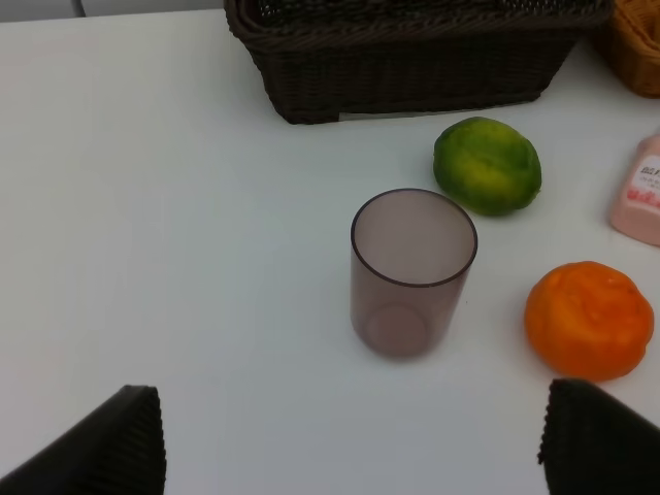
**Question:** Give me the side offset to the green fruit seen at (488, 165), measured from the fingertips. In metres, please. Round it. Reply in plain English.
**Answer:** The left-right offset of the green fruit seen at (488, 165) with respect to the end effector is 0.10 m to the right.

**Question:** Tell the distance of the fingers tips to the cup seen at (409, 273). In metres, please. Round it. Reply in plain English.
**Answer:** The cup seen at (409, 273) sits 0.24 m from the gripper's fingertips.

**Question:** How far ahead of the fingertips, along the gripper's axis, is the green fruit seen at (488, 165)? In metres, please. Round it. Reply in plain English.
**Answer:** Moving straight along its axis, the tool tip reaches the level of the green fruit seen at (488, 165) after 0.32 m.

